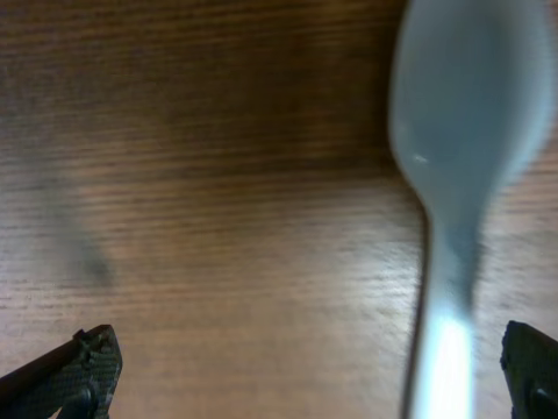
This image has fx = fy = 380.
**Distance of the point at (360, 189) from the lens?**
93 mm.

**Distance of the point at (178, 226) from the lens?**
101 mm.

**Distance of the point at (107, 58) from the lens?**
84 mm.

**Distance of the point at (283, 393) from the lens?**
127 mm.

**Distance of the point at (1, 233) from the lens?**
106 mm.

